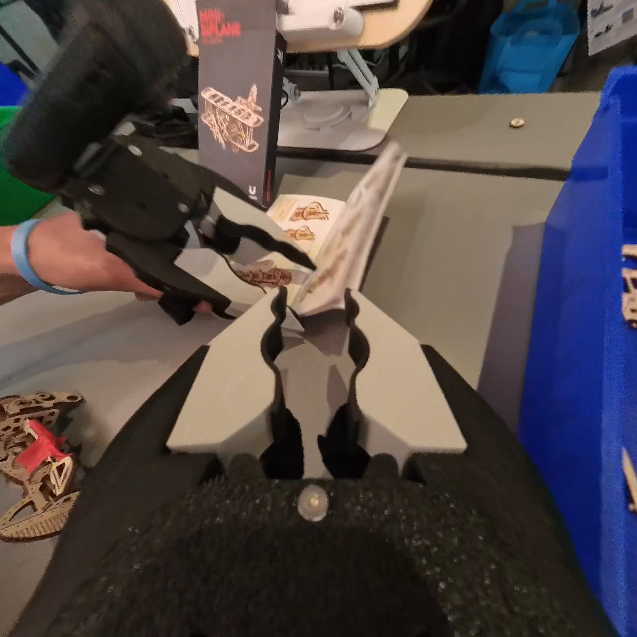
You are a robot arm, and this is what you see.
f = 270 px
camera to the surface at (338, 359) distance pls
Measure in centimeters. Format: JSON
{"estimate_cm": 21.3}

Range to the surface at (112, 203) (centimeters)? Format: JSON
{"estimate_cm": 14.6}

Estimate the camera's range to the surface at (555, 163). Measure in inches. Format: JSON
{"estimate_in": 10.9}

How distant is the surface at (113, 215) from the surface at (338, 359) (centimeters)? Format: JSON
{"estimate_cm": 16.9}

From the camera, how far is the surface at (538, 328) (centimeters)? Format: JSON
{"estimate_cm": 17.7}

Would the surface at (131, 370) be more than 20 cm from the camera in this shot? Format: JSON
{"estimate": true}

